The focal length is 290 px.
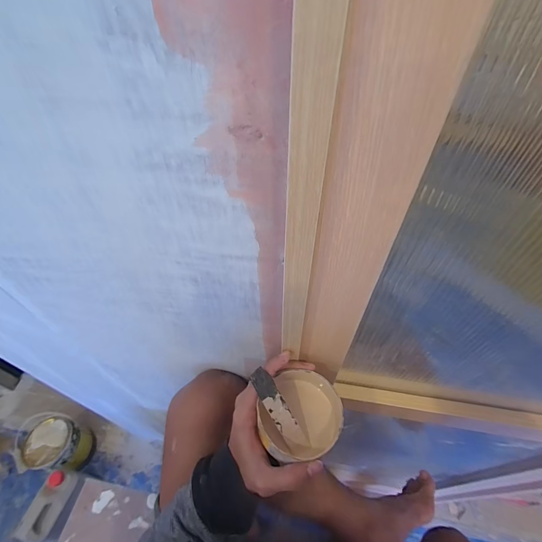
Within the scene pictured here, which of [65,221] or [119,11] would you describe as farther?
[65,221]

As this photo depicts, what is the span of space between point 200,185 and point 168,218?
0.152 ft

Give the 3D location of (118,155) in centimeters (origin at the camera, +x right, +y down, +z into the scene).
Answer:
(-10.2, -7.7, 18.7)

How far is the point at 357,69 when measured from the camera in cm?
12.6

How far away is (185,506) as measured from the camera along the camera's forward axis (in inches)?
12.96

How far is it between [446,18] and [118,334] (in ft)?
1.55

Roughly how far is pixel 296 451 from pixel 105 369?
43.2 centimetres

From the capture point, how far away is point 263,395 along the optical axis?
0.30 metres

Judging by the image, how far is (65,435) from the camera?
100.8 centimetres

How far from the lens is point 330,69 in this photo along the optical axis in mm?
116

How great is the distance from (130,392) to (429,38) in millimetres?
728

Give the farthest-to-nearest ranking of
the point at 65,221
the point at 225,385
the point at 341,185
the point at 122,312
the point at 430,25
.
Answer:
1. the point at 225,385
2. the point at 122,312
3. the point at 65,221
4. the point at 341,185
5. the point at 430,25

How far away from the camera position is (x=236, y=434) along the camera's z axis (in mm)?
313

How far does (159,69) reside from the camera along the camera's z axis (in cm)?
14.3

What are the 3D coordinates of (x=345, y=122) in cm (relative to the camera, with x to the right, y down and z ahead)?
(3.7, -7.4, 14.3)

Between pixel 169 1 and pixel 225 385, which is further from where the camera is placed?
pixel 225 385

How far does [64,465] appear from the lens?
100.5 centimetres

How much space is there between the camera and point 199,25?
0.13 meters

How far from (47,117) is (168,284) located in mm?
166

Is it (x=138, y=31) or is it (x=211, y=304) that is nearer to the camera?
(x=138, y=31)

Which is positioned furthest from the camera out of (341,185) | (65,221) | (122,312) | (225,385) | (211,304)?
(225,385)

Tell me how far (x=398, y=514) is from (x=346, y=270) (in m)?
0.59

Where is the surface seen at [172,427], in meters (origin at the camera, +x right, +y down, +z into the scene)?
(-0.133, 0.210, 0.391)
